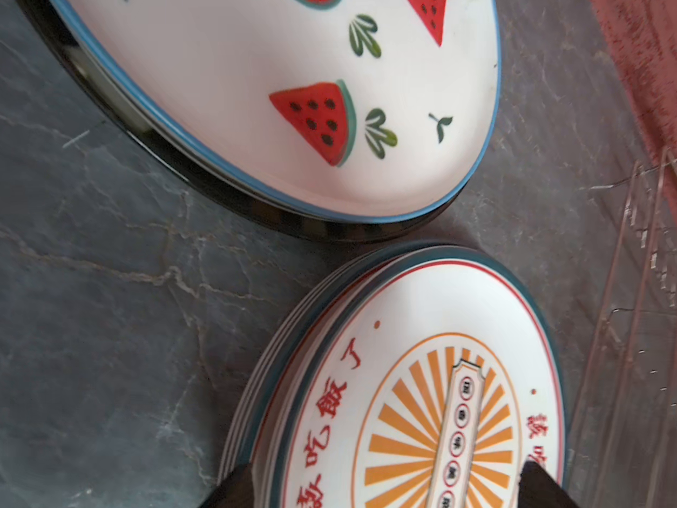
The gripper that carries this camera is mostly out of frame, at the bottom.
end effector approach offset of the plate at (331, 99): 0.10 m
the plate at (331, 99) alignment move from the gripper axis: left 0.02 m / up 0.08 m
